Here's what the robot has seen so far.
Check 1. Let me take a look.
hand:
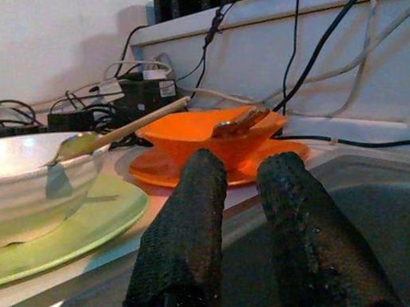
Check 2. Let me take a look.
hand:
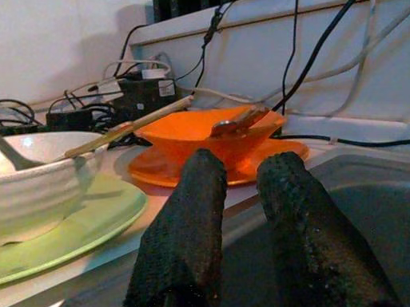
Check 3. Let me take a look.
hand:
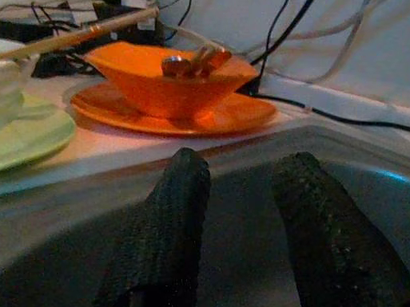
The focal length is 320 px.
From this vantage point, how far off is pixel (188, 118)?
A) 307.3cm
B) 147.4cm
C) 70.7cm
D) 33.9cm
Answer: D) 33.9cm
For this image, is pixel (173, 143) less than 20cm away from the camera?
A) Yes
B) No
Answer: B) No
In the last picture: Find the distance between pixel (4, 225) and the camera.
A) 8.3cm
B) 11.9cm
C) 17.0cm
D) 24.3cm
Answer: C) 17.0cm
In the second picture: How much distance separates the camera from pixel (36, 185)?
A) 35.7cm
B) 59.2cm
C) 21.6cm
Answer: C) 21.6cm
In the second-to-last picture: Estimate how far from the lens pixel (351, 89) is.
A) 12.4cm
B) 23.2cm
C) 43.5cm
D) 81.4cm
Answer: C) 43.5cm
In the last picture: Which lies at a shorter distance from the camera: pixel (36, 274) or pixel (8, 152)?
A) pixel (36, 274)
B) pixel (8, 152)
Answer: A) pixel (36, 274)
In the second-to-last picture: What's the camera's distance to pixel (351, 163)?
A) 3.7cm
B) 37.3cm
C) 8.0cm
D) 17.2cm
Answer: B) 37.3cm
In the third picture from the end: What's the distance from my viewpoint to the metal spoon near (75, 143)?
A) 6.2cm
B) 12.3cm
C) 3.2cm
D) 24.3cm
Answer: D) 24.3cm
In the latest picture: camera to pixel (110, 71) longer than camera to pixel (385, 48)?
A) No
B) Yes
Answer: A) No
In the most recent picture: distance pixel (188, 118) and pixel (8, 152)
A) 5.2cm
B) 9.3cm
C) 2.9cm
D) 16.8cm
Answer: D) 16.8cm
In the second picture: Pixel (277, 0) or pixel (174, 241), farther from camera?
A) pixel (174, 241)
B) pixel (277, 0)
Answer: B) pixel (277, 0)
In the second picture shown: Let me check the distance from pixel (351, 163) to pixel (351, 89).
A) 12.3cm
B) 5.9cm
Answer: A) 12.3cm
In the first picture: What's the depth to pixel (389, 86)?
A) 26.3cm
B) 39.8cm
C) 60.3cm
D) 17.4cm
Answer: B) 39.8cm
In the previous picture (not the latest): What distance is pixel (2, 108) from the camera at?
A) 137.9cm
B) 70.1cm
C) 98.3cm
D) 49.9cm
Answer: B) 70.1cm
